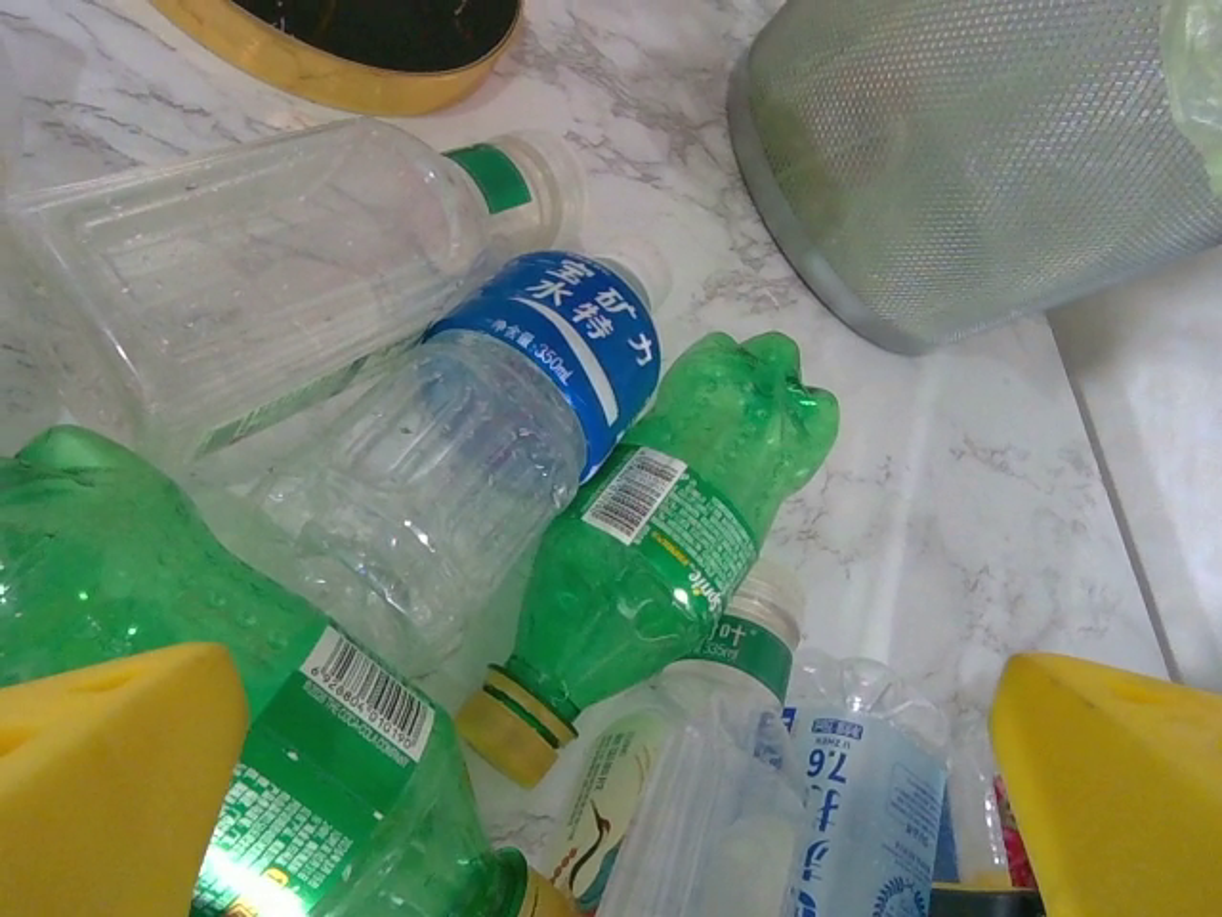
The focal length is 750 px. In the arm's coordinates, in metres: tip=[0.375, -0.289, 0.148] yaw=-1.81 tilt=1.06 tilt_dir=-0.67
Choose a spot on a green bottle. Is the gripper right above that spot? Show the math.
Green bottle: pixel (671, 533)
Going straight down, the gripper lands at: (390, 715)
Error right in the image ≈ 0.075 m
Error up in the image ≈ 0.052 m
Image right, in the arm's axes = (cos(yaw), sin(yaw)) = (cos(-1.81), sin(-1.81)) = (-0.237, -0.972)
Image up, in the arm's axes = (-sin(yaw), cos(yaw)) = (0.972, -0.237)
Move = error right * image right + error up * image up = 0.075 * (-0.237, -0.972) + 0.052 * (0.972, -0.237) = (0.033, -0.085) m
Goal = tip + move = (0.375, -0.289) + (0.033, -0.085) = (0.408, -0.374) m
Length of the move = sqrt(0.033^2 + (-0.085)^2) = 0.091 m
Lined up (within 0.02 m)? 0.091 >= 0.02, so no
